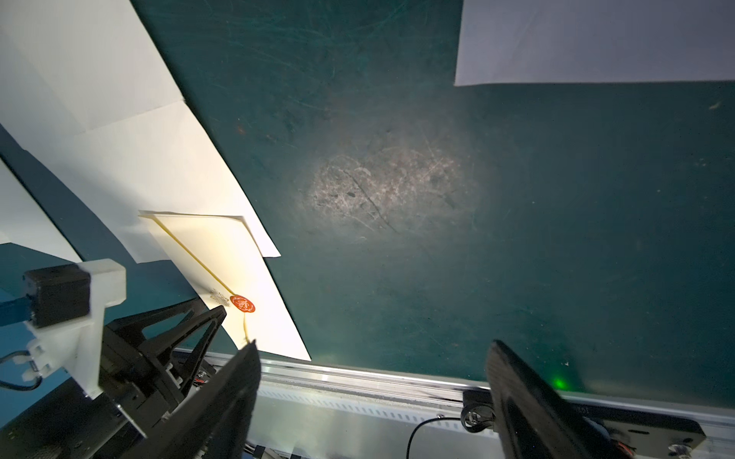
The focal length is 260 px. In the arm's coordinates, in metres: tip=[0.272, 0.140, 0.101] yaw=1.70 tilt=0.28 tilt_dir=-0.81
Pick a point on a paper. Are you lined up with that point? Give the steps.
Paper: pixel (210, 247)
Going straight down, the gripper lands at: (402, 209)
Gap right in the image ≈ -0.178 m
Gap up in the image ≈ -0.071 m
Image right, in the arm's axes = (cos(yaw), sin(yaw)) = (cos(1.70), sin(1.70)) = (-0.129, 0.992)
Image up, in the arm's axes = (-sin(yaw), cos(yaw)) = (-0.992, -0.129)
Move = gap right × image right + gap up × image up = -0.178 × (-0.129, 0.992) + (-0.071) × (-0.992, -0.129) = (0.093, -0.167) m
Goal = tip + move = (0.272, 0.140) + (0.093, -0.167) = (0.365, -0.027) m
Distance to move = √(0.093² + (-0.167)²) = 0.191 m
Lined up (within 0.02 m)? 0.191 ≥ 0.02, so no
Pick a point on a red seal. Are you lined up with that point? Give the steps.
Red seal: pixel (241, 301)
Going straight down, the gripper lands at: (402, 209)
Gap right in the image ≈ -0.172 m
Gap up in the image ≈ -0.149 m
Image right, in the arm's axes = (cos(yaw), sin(yaw)) = (cos(1.70), sin(1.70)) = (-0.129, 0.992)
Image up, in the arm's axes = (-sin(yaw), cos(yaw)) = (-0.992, -0.129)
Move = gap right × image right + gap up × image up = -0.172 × (-0.129, 0.992) + (-0.149) × (-0.992, -0.129) = (0.170, -0.151) m
Goal = tip + move = (0.272, 0.140) + (0.170, -0.151) = (0.442, -0.011) m
Distance to move = √(0.170² + (-0.151)²) = 0.227 m
Lined up (within 0.02 m)? 0.227 ≥ 0.02, so no
